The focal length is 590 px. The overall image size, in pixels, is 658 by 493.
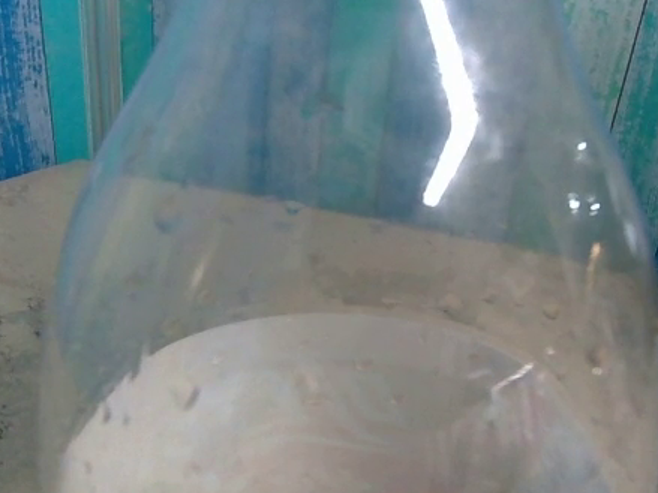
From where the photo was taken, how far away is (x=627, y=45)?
0.594m

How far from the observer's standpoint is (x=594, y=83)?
615mm

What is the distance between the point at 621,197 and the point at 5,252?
0.582 meters

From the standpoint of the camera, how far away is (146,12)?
2.529 ft

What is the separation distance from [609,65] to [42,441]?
605mm

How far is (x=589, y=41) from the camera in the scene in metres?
0.603

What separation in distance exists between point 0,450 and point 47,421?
0.079 ft

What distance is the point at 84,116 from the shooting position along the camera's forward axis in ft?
2.644

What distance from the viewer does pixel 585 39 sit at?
0.605 m

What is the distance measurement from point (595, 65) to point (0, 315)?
0.590m

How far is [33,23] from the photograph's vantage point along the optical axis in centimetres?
70.2

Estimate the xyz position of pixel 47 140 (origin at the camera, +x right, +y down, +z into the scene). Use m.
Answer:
(-0.359, -0.135, 0.749)

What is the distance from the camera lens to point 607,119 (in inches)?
24.49

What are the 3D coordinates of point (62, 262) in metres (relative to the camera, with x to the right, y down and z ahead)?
(-0.214, 0.013, 0.467)
